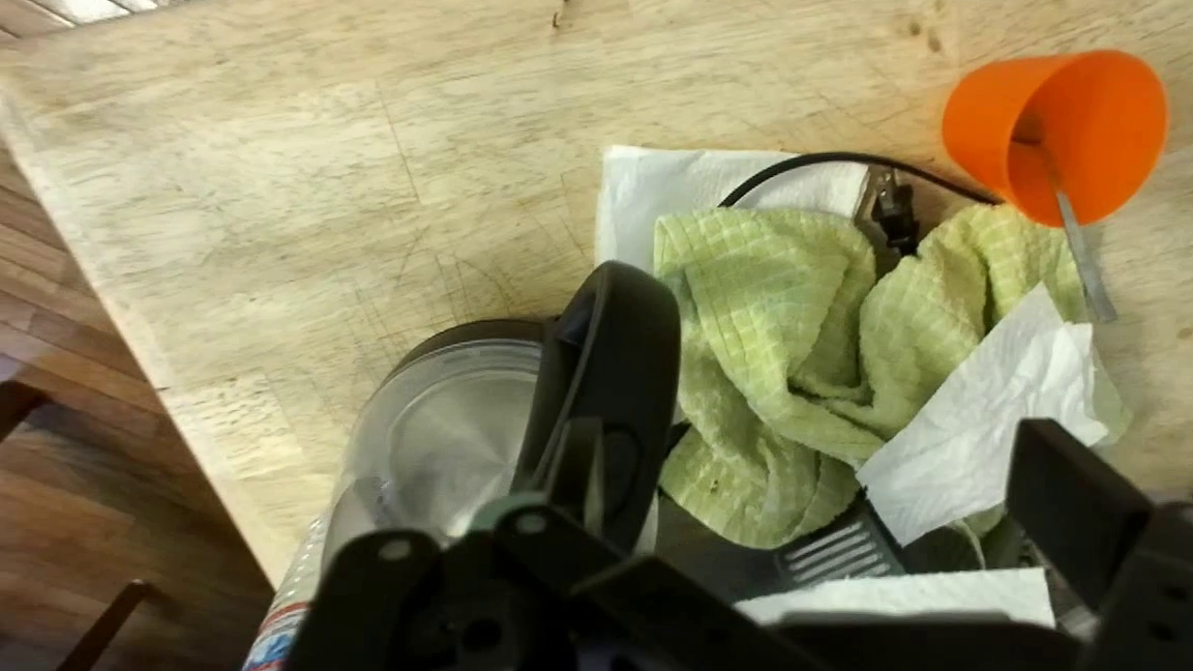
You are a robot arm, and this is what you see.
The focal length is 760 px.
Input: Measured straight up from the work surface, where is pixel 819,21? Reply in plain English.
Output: Pixel 819,21 is 0.0 centimeters above the work surface.
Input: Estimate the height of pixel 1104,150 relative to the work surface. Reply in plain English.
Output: Relative to the work surface, the height of pixel 1104,150 is 7.0 centimeters.
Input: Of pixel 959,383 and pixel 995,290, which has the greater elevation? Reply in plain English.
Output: The one that's higher is pixel 959,383.
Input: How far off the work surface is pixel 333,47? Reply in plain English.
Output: Relative to the work surface, the height of pixel 333,47 is 0.0 centimeters.
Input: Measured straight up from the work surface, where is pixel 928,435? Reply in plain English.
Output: Measured up from the work surface, pixel 928,435 is at 9.7 centimeters.
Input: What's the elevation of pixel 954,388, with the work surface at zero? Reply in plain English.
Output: Measured up from the work surface, pixel 954,388 is at 8.5 centimeters.
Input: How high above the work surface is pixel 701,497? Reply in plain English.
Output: Measured up from the work surface, pixel 701,497 is at 5.9 centimeters.
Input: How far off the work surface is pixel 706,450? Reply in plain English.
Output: Pixel 706,450 is 4.7 centimeters above the work surface.
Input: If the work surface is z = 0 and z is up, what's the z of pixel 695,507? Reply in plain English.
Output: Measured up from the work surface, pixel 695,507 is at 6.1 centimeters.
